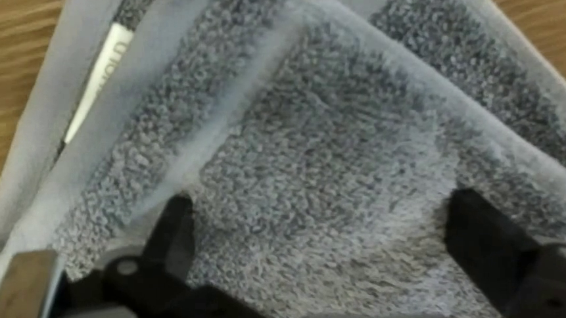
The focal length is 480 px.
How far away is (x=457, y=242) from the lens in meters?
0.162

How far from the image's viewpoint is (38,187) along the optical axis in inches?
6.06

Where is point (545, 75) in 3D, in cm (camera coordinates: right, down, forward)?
(8.2, -2.7, 16.1)

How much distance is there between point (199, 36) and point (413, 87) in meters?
0.067

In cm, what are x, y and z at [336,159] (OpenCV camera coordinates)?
(1.7, 0.0, 15.8)

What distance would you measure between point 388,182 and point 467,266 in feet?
0.114

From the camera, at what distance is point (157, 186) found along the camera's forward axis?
15.3 centimetres

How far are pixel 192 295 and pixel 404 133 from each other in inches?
3.60

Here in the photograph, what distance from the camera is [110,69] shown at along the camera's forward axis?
0.475 feet

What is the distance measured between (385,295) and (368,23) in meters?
0.096

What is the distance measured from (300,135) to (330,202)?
2.6cm

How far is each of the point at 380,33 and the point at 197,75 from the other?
2.22 inches

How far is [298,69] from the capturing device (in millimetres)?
146

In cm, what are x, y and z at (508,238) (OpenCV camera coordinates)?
(5.9, 2.1, 13.4)

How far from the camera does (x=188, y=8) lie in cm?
13.9

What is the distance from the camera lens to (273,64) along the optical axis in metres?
0.145

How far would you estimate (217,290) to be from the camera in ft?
0.310

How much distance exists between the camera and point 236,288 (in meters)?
0.169
